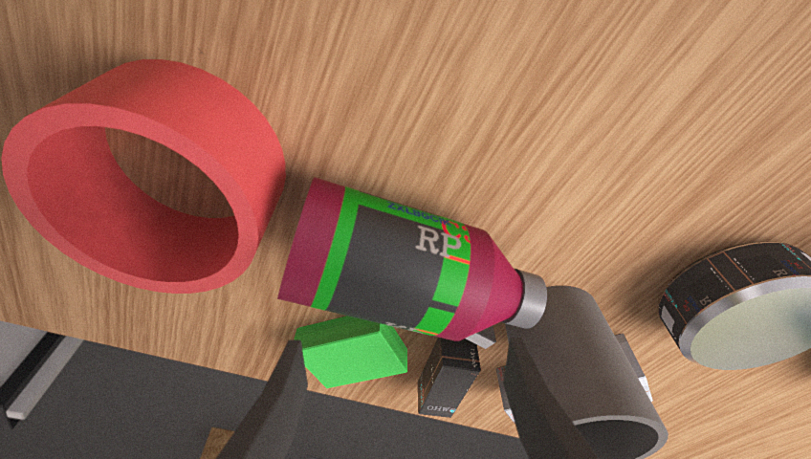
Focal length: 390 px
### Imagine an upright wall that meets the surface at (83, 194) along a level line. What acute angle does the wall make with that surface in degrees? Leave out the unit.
0

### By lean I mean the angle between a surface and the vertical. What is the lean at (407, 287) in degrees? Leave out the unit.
62

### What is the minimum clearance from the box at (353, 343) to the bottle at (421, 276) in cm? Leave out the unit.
3.9

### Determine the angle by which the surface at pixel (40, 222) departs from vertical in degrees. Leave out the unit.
89

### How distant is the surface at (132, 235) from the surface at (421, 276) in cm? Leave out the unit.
14.0

